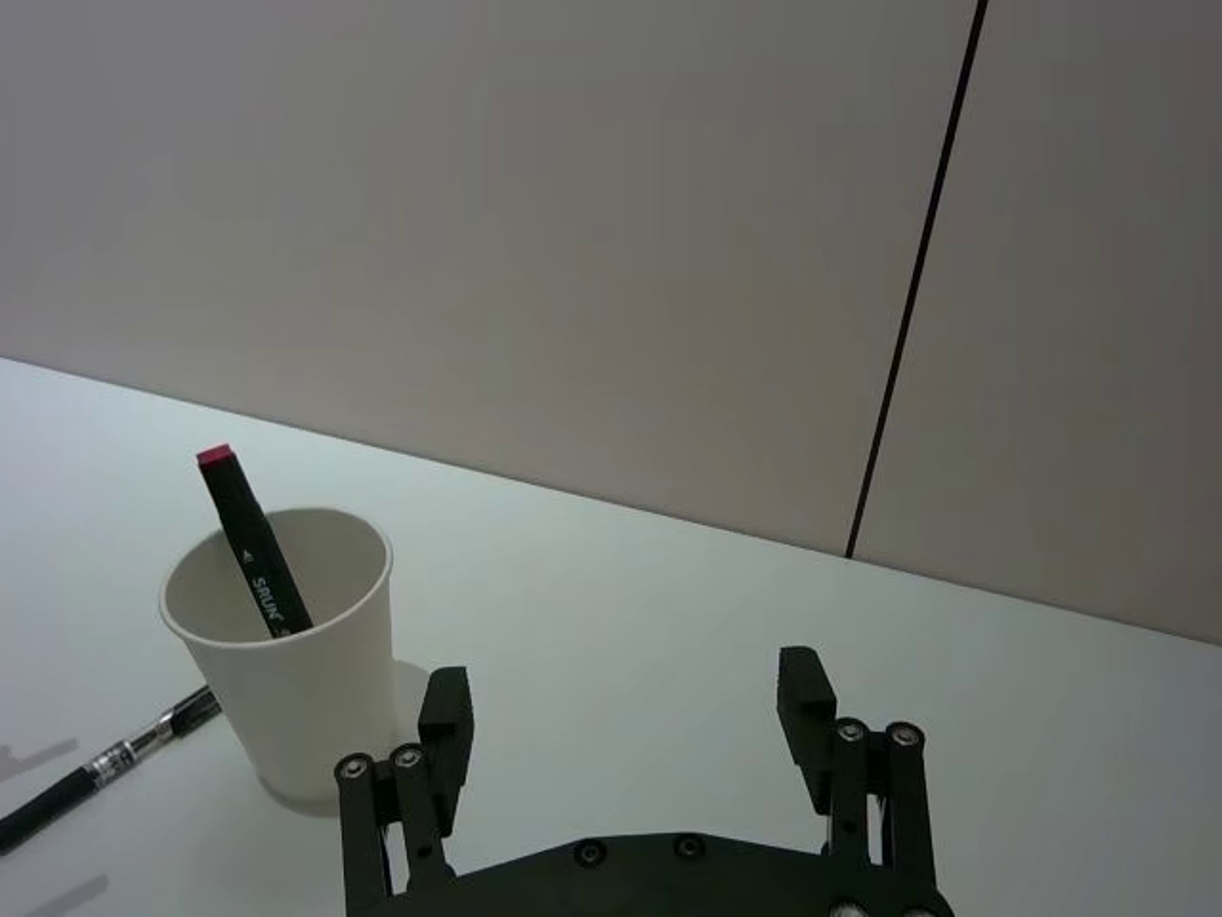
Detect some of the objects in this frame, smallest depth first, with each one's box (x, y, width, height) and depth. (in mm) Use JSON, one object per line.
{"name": "white paper cup", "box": [160, 508, 237, 294], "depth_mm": 293}
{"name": "black marker", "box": [197, 445, 116, 193], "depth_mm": 319}
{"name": "black pen", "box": [0, 688, 220, 166], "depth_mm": 367}

